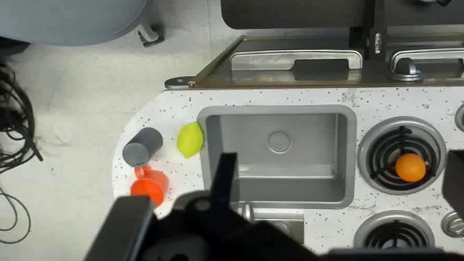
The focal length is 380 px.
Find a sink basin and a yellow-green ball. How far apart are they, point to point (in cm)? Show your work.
Sink basin: pixel (349, 158), depth ≈ 60.9 cm
Yellow-green ball: pixel (190, 140), depth ≈ 58.1 cm
Gap across the image ≈ 25.0 cm
Depth gap = 60.9 - 58.1 = 2.8 cm
Total distance = √(gap across the image² + depth gap²) = √(25.0² + 2.8²) = 25.2 cm
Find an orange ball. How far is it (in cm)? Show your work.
Location: (410, 167)
Edge pixels: (395, 167), (426, 167)
Apparent size = 426 - 395 = 31 px
True size ≈ 4.7 cm
Depth = focal length · true size / apparent size = 380 · 4.7 / 31 = 57.6 cm
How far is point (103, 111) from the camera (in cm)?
124.4
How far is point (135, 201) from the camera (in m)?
0.111
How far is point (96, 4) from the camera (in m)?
0.636
